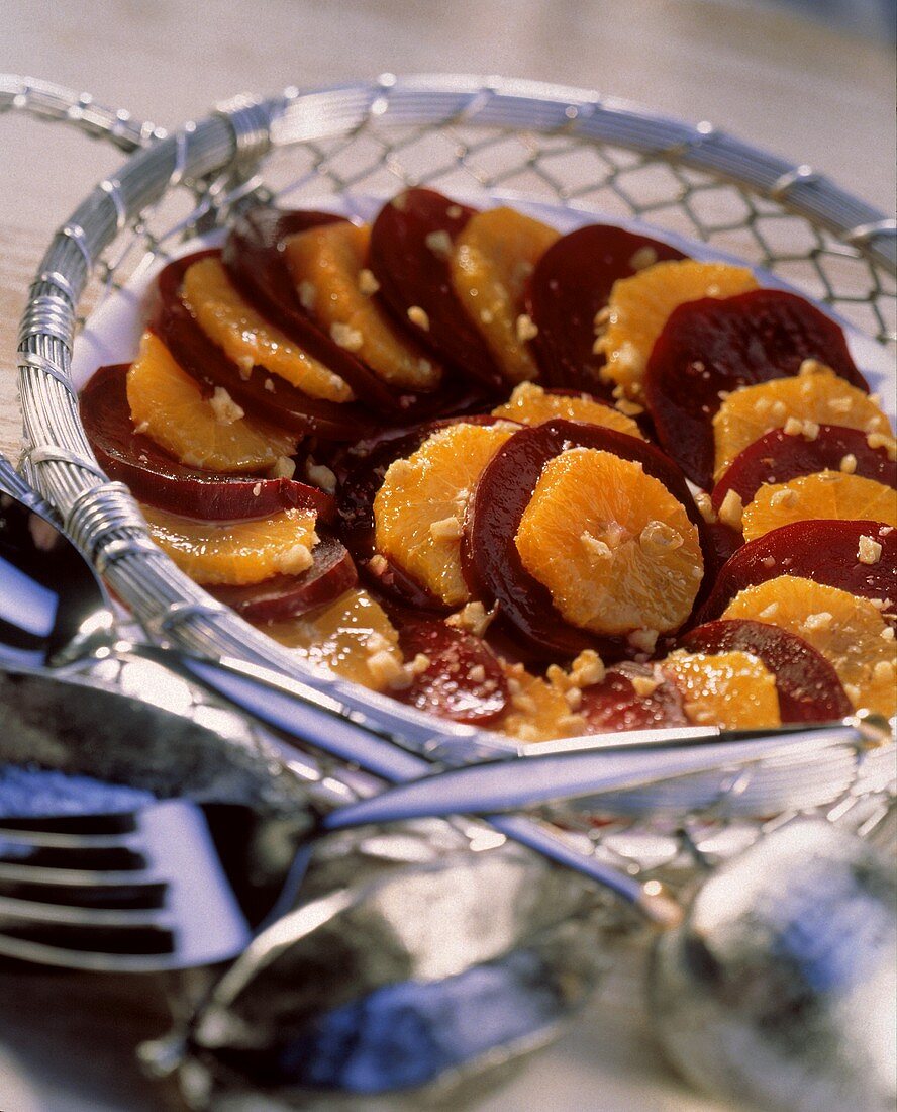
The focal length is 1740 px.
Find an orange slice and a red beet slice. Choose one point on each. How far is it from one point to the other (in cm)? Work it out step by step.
Orange slice: at (609, 544), depth ≈ 49.3 cm
Red beet slice: at (173, 475), depth ≈ 49.7 cm
Gap in the image plane ≈ 12.6 cm
Depth gap = 49.7 − 49.3 = 0.4 cm
Straight-line distance = √(gap in the image plane² + depth gap²) = √(12.6² + 0.4²) = 12.6 cm
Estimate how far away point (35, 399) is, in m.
0.473
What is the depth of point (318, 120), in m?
0.613
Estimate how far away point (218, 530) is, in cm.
49.0
